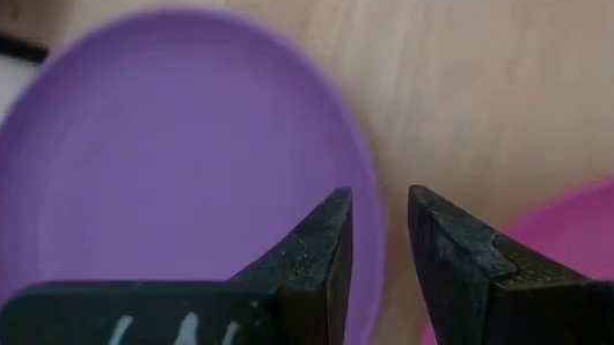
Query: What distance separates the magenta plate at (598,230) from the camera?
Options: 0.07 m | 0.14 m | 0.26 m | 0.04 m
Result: 0.14 m
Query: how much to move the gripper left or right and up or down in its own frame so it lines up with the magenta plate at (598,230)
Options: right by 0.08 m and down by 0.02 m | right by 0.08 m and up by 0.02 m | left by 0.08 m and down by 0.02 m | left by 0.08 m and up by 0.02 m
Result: right by 0.08 m and down by 0.02 m
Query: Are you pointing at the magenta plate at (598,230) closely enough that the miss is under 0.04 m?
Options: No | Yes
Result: No
